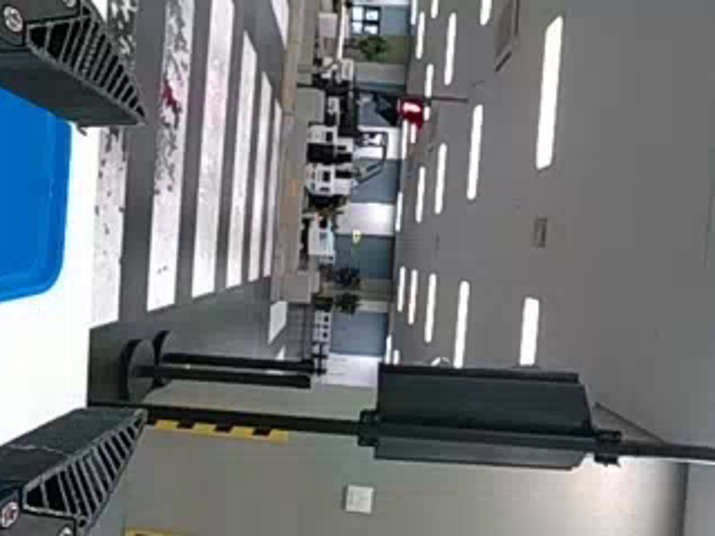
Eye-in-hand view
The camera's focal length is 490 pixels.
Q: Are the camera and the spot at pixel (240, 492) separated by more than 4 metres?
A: No.
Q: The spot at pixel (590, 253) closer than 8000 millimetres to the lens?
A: Yes.
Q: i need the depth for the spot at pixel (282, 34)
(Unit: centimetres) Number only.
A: 593.7
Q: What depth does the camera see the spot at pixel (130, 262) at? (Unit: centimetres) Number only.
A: 219.9
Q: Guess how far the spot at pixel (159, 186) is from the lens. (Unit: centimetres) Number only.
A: 248.0
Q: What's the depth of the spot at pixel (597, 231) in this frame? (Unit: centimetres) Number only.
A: 333.5
